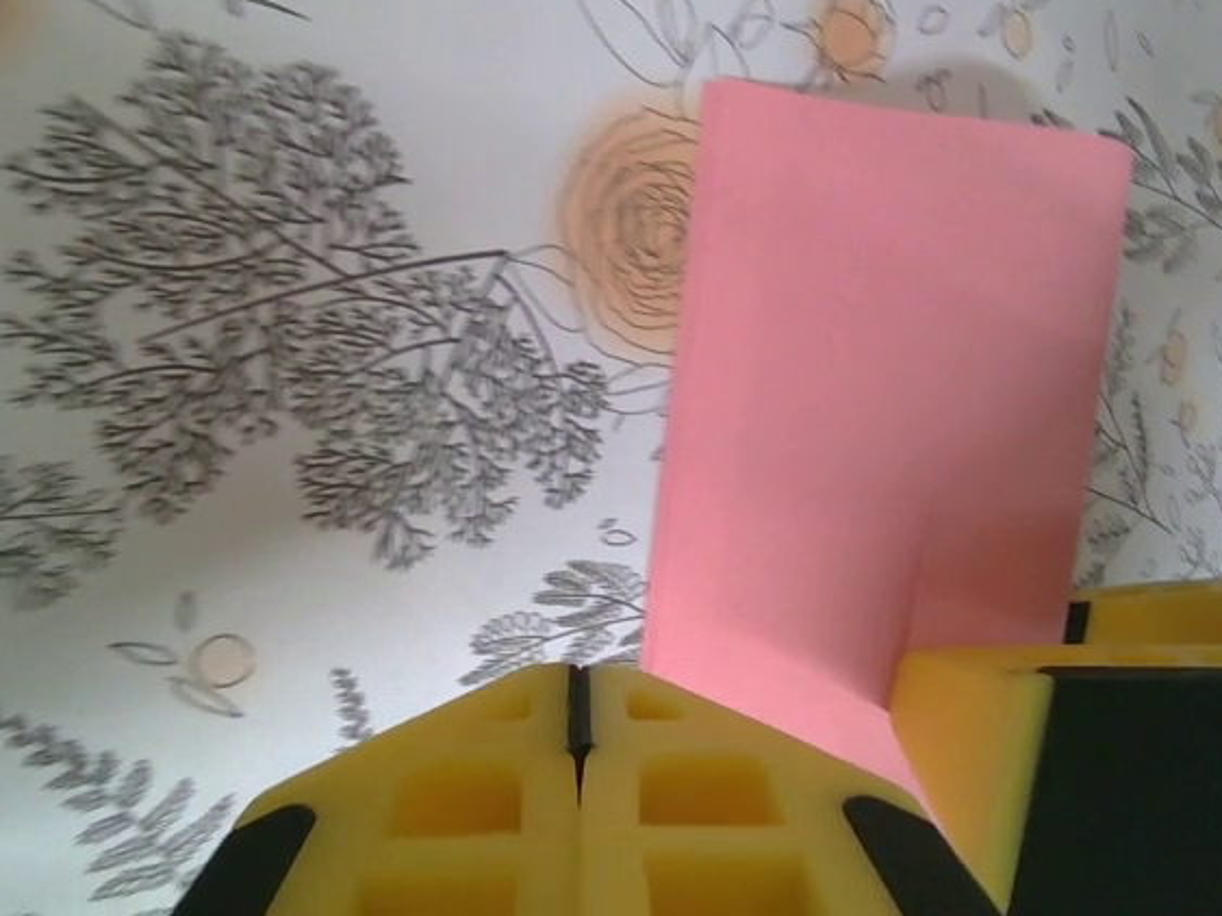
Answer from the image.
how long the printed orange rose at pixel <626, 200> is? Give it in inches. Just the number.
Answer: 1.4
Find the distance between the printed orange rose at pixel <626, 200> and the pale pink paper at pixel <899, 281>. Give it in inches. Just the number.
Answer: 2.3
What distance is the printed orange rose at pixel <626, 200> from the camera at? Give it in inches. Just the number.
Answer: 5.3
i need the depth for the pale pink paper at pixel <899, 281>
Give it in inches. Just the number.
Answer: 6.1
